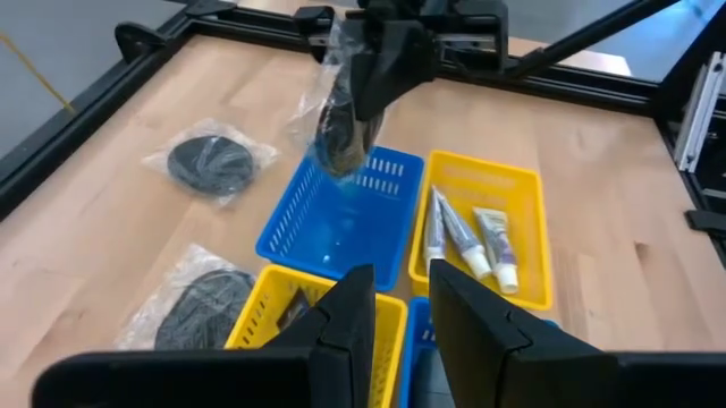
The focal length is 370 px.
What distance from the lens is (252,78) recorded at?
520mm

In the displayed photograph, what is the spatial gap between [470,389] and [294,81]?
1.688 ft

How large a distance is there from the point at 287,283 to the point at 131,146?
282 millimetres

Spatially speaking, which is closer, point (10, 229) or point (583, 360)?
point (583, 360)

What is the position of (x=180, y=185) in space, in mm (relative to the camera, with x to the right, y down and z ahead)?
(-198, -24, 391)

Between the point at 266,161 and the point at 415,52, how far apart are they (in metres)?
0.220

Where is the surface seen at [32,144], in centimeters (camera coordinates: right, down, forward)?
(-35.5, -6.7, 38.6)

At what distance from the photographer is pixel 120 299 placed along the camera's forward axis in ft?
1.020

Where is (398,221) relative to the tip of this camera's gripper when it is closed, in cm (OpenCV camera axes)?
(2.4, -0.4, 27.6)

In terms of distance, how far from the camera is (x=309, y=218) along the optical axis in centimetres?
37.1

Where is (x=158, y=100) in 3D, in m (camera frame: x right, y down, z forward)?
(-0.269, -0.139, 0.473)

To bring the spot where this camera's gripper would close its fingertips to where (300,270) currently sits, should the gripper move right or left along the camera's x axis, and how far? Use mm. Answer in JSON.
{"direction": "left", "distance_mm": 61}

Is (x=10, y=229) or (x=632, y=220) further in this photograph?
(x=632, y=220)

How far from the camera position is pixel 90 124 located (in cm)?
42.4

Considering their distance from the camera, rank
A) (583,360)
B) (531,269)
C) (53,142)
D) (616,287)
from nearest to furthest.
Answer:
(583,360) < (531,269) < (616,287) < (53,142)

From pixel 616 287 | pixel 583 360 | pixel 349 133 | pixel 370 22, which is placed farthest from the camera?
pixel 616 287

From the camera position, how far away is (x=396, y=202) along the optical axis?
0.400 metres

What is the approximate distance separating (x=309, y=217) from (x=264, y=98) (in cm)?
21.6

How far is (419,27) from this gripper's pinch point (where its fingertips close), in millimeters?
215

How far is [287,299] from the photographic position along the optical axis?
0.293m

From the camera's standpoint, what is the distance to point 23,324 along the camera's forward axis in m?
0.292

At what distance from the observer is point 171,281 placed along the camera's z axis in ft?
1.062

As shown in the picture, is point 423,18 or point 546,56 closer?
point 423,18

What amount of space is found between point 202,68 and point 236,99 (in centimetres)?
9.1

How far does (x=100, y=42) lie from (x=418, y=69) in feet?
7.974

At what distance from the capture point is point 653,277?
1.205ft

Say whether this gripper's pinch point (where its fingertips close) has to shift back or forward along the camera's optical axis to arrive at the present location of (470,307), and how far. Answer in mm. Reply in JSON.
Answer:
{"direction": "back", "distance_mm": 35}
